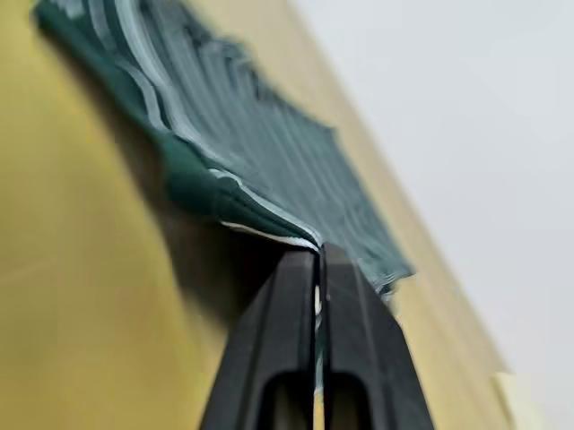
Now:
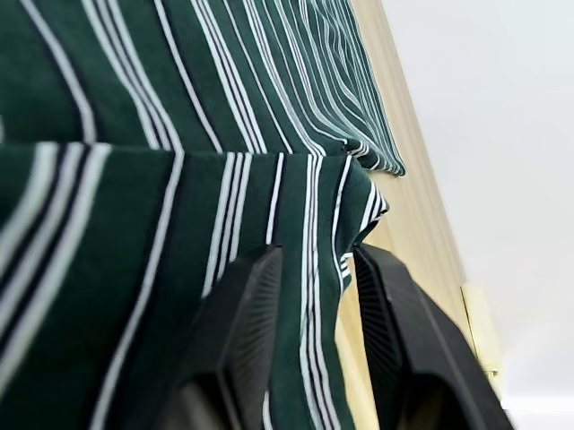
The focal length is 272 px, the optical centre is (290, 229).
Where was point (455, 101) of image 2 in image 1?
[440, 186]
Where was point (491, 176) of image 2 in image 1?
[497, 252]
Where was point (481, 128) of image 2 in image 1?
[472, 207]
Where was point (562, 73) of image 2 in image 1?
[539, 148]
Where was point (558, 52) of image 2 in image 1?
[528, 131]
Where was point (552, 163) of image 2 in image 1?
[556, 233]
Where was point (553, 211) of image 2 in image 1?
out of view
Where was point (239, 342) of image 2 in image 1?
on the gripper
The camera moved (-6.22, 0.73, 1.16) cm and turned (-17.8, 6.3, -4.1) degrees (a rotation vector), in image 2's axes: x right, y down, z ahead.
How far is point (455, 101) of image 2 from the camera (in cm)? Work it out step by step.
In image 1: (440, 186)
Lens distortion: small
Corrected for the turn = (440, 186) rotated by (17.8, -6.3, 4.1) degrees = (421, 108)
Shift in x = 421 − 455 = -34 px
Pixels from centre = 421 − 290 = 131 px
Depth = (focal length × move right − pixels from centre × move ahead) ÷ shift = (272 × (-6.22) − 131 × 1.16) ÷ (-34) = (-1691.84 − 151.96) ÷ (-34) = -1843.8 ÷ (-34) = 54.2 cm
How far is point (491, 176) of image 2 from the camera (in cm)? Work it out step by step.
In image 1: (497, 252)
Lens distortion: small
Corrected for the turn = (497, 252) rotated by (17.8, -6.3, 4.1) degrees = (457, 181)
Shift in x = 457 − 491 = -34 px
Pixels from centre = 457 − 290 = 167 px
Depth = (focal length × move right − pixels from centre × move ahead) ÷ shift = (272 × (-6.22) − 167 × 1.16) ÷ (-34) = (-1691.84 − 193.72) ÷ (-34) = -1885.56 ÷ (-34) = 55.5 cm
